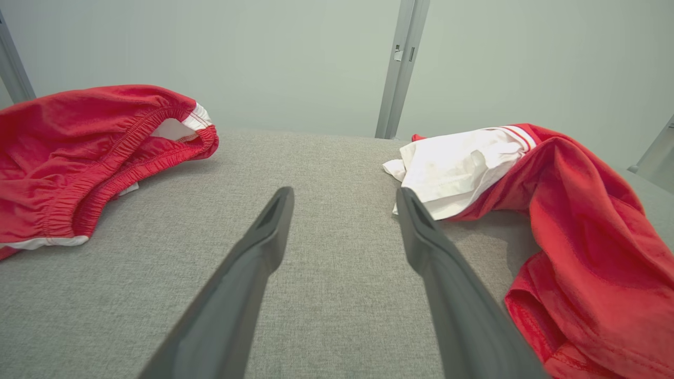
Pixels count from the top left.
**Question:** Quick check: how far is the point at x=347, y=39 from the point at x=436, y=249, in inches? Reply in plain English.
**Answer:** Straight-line distance, the point at x=347, y=39 to the point at x=436, y=249: 27.0 in.

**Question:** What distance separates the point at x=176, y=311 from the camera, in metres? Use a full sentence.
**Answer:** The depth of the point at x=176, y=311 is 0.178 m.

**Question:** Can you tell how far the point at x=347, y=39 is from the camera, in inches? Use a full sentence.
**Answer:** The distance between the lens and the point at x=347, y=39 is 25.6 in.

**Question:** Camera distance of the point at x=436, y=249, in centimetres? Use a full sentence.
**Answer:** The point at x=436, y=249 appears at a camera distance of 8.0 cm.

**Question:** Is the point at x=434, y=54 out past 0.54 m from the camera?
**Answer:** yep

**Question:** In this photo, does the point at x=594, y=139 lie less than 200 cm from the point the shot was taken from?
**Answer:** yep

